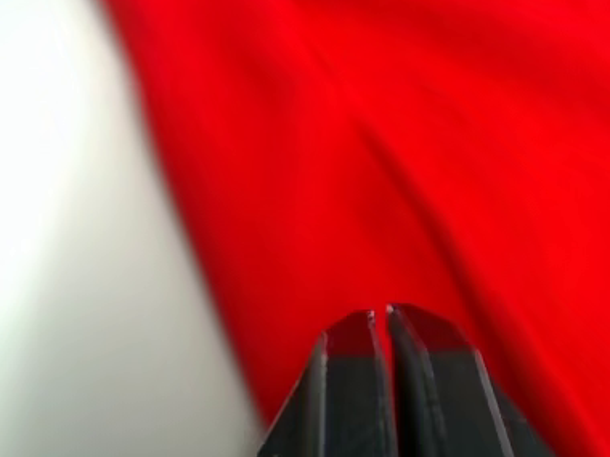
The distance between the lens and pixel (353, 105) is 14.0 cm.
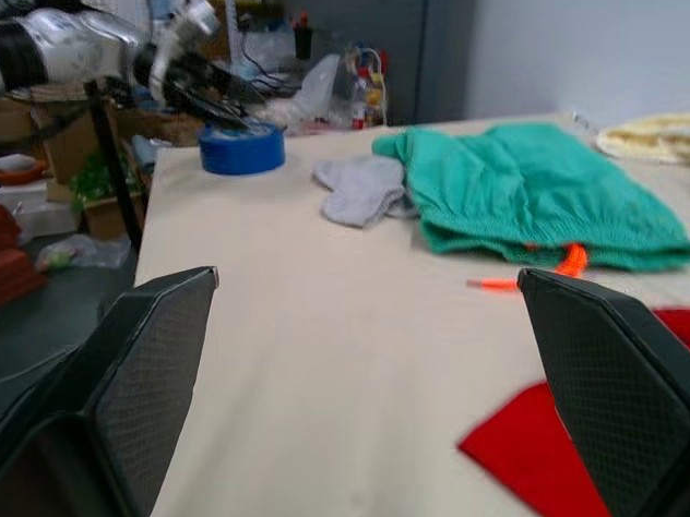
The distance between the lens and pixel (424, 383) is 24.7 cm.
